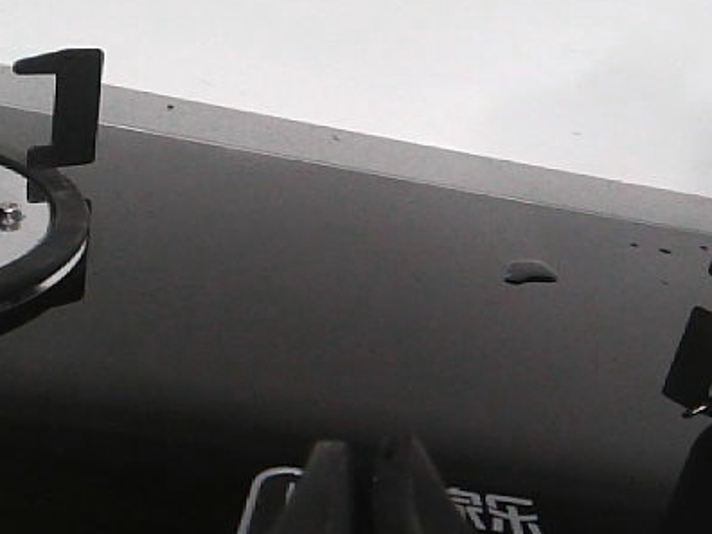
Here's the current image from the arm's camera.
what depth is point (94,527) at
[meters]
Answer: 0.214 m, roughly.
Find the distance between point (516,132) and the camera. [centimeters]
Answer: The camera is 57.5 cm from point (516,132).
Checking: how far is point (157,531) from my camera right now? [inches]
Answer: Depth: 8.5 in.
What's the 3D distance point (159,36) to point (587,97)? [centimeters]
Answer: Around 27.1 cm, point to point.
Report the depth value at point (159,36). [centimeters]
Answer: The depth is 54.2 cm.
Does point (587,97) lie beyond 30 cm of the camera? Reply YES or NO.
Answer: YES
